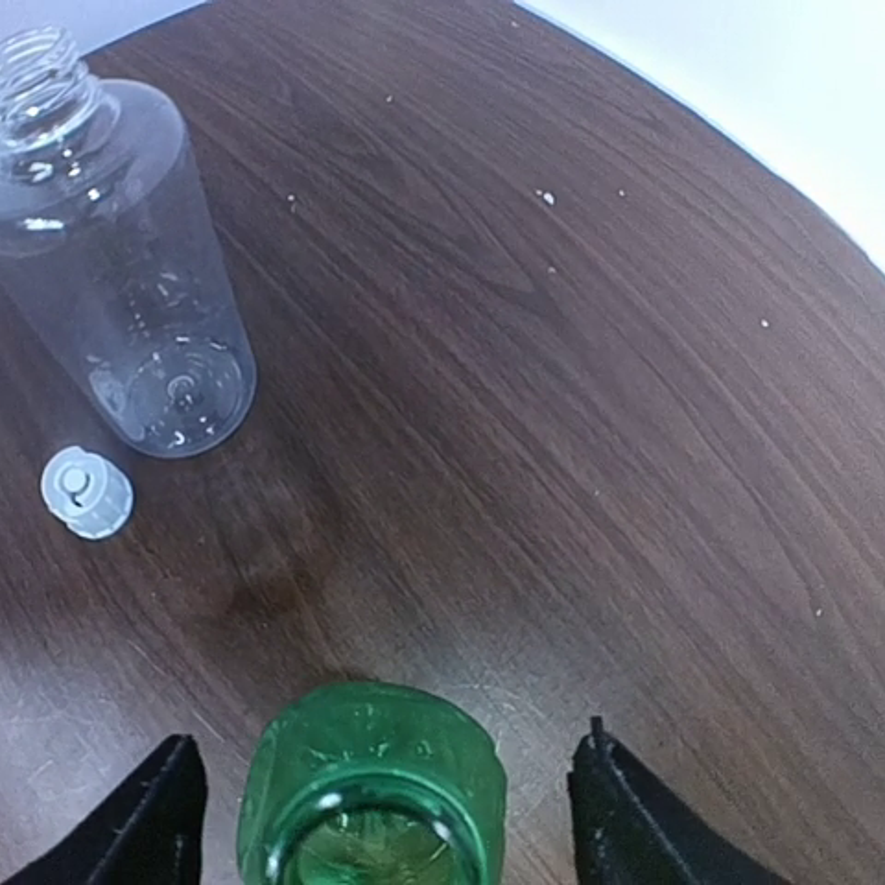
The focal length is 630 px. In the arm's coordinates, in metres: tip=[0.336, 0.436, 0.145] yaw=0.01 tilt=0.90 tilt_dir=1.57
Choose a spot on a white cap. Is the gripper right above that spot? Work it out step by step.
White cap: at (87, 493)
Where the gripper would land: (387, 774)
Offset right in the picture ≈ -0.113 m
Offset up in the picture ≈ 0.092 m
Picture right, in the arm's axes = (cos(yaw), sin(yaw)) = (cos(0.01), sin(0.01)) = (1.000, 0.010)
Picture up, in the arm's axes = (-sin(yaw), cos(yaw)) = (-0.010, 1.000)
Move = offset right * picture right + offset up * picture up = -0.113 * (1.000, 0.010) + 0.092 * (-0.010, 1.000) = (-0.114, 0.091) m
Goal = tip + move = (0.336, 0.436) + (-0.114, 0.091) = (0.222, 0.527) m
Distance to move = sqrt((-0.114)^2 + 0.091^2) = 0.146 m
Lined up (within 0.02 m)? 0.146 >= 0.02, so no
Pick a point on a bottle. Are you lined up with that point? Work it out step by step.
Bottle: at (83, 211)
Where the gripper would land: (387, 774)
Offset right in the picture ≈ -0.072 m
Offset up in the picture ≈ 0.120 m
Picture right, in the arm's axes = (cos(yaw), sin(yaw)) = (cos(0.01), sin(0.01)) = (1.000, 0.010)
Picture up, in the arm's axes = (-sin(yaw), cos(yaw)) = (-0.010, 1.000)
Move = offset right * picture right + offset up * picture up = -0.072 * (1.000, 0.010) + 0.120 * (-0.010, 1.000) = (-0.073, 0.119) m
Goal = tip + move = (0.336, 0.436) + (-0.073, 0.119) = (0.263, 0.555) m
Distance to move = sqrt((-0.073)^2 + 0.119^2) = 0.140 m
Lined up (within 0.02 m)? 0.140 >= 0.02, so no
